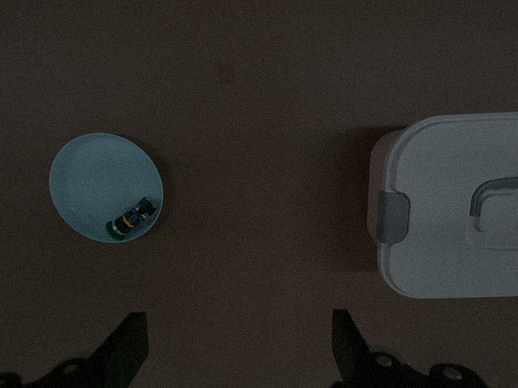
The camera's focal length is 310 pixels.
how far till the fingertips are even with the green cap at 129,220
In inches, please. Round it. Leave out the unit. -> 13
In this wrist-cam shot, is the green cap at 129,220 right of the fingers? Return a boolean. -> False
